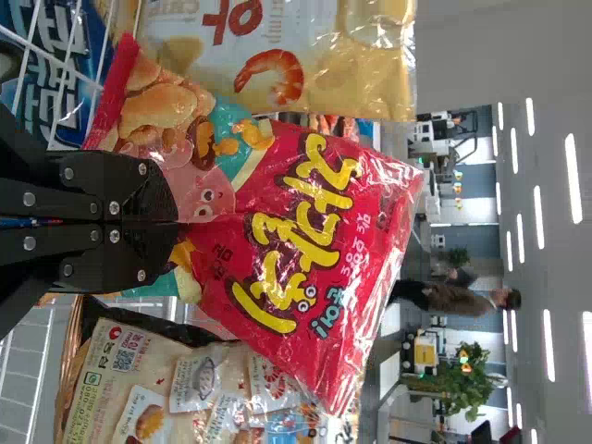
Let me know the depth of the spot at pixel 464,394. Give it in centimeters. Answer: Somewhere near 570.5 cm.
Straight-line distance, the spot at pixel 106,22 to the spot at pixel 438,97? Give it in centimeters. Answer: Around 198.3 cm, point to point.
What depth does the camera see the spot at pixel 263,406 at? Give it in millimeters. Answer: Approximately 220 mm.
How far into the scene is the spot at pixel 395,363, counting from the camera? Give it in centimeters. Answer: Depth: 576.8 cm.
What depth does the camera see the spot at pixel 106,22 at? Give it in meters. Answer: 0.302 m from the camera.
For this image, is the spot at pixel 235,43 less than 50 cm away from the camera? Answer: yes
